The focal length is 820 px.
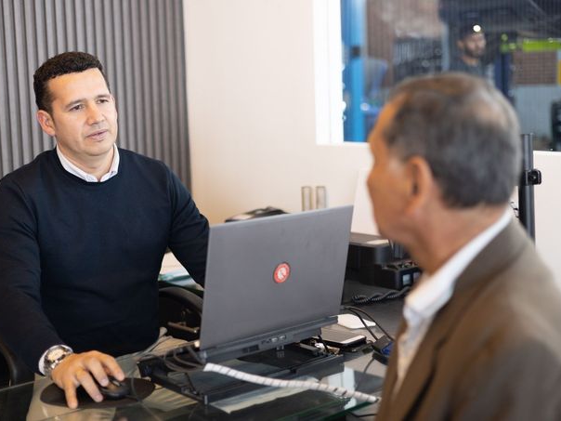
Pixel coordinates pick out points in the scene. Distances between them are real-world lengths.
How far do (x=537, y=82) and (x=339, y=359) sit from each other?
153 centimetres

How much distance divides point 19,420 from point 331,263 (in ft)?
2.45

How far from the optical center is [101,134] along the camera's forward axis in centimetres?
235

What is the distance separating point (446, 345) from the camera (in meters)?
0.97

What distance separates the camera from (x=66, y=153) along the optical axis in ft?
7.83

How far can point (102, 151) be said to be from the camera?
234cm

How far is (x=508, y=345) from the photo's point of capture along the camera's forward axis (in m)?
0.89

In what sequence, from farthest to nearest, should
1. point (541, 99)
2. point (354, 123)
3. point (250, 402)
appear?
point (354, 123), point (541, 99), point (250, 402)

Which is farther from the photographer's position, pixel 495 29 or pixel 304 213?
pixel 495 29

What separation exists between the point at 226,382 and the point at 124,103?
239cm

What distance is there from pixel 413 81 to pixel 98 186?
155 centimetres

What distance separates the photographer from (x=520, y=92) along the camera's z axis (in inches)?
118

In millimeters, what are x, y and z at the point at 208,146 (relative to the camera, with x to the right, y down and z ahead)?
(-354, -315, 4017)

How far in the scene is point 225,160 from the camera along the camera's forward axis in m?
3.93

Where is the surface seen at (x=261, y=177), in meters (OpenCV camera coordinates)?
(-0.09, -0.15, 3.74)

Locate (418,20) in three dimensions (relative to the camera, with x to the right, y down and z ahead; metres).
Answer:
(0.56, -0.77, 3.33)

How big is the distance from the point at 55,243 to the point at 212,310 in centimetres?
86

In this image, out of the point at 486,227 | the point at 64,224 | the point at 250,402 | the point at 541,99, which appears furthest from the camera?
the point at 541,99

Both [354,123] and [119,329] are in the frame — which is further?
[354,123]

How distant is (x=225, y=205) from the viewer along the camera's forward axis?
396 cm

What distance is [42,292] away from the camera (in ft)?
7.71

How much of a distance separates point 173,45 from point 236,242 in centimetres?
256

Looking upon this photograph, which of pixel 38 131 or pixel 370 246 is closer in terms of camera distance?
pixel 370 246
